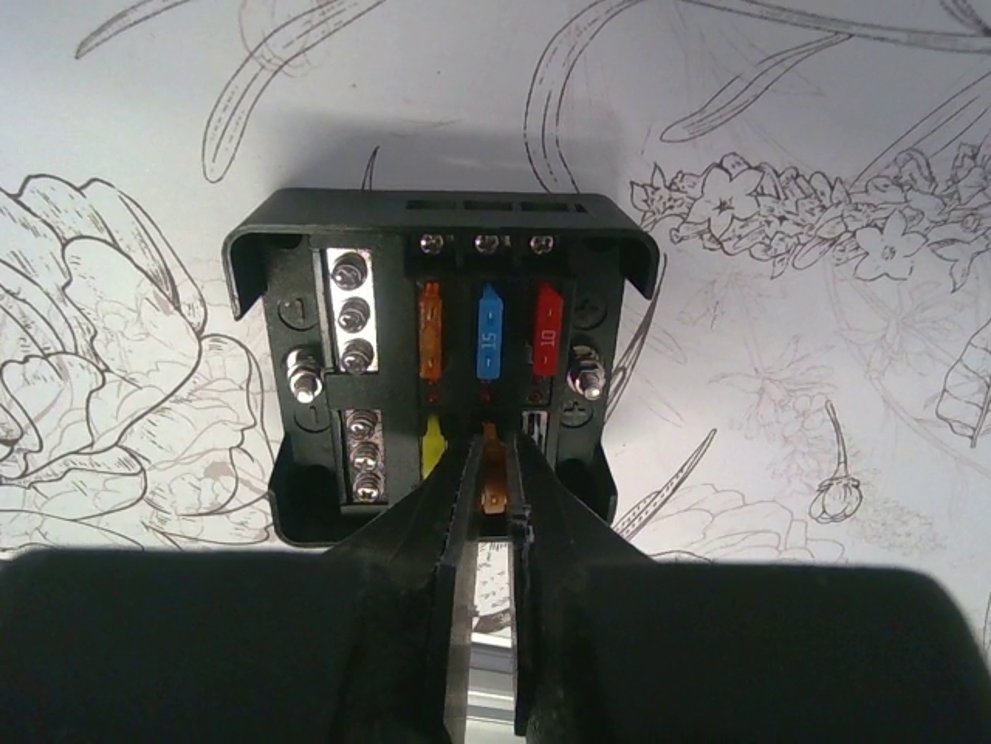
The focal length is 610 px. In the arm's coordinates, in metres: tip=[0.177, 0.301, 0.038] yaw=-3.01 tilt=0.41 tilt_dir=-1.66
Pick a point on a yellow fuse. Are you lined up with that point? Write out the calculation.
Yellow fuse: at (431, 445)
Going straight down, the gripper lands at: (477, 449)
Offset right in the picture ≈ -0.011 m
Offset up in the picture ≈ 0.001 m
Picture right, in the arm's axes = (cos(yaw), sin(yaw)) = (cos(-3.01), sin(-3.01)) = (-0.991, -0.131)
Picture up, in the arm's axes = (-sin(yaw), cos(yaw)) = (0.131, -0.991)
Move = offset right · picture right + offset up · picture up = -0.011 · (-0.991, -0.131) + 0.001 · (0.131, -0.991) = (0.011, 0.000) m
Goal = tip + move = (0.177, 0.301) + (0.011, 0.000) = (0.188, 0.301) m
Length of the move = √(0.011² + 0.000²) = 0.011 m
Lined up (within 0.02 m)? 0.011 < 0.02, so yes
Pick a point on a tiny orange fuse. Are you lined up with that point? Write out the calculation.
Tiny orange fuse: at (431, 309)
Going straight down, the gripper lands at: (477, 449)
Offset right in the picture ≈ -0.009 m
Offset up in the picture ≈ 0.037 m
Picture right, in the arm's axes = (cos(yaw), sin(yaw)) = (cos(-3.01), sin(-3.01)) = (-0.991, -0.131)
Picture up, in the arm's axes = (-sin(yaw), cos(yaw)) = (0.131, -0.991)
Move = offset right · picture right + offset up · picture up = -0.009 · (-0.991, -0.131) + 0.037 · (0.131, -0.991) = (0.014, -0.035) m
Goal = tip + move = (0.177, 0.301) + (0.014, -0.035) = (0.191, 0.266) m
Length of the move = √(0.014² + (-0.035)²) = 0.038 m
Lined up (within 0.02 m)? 0.038 ≥ 0.02, so no
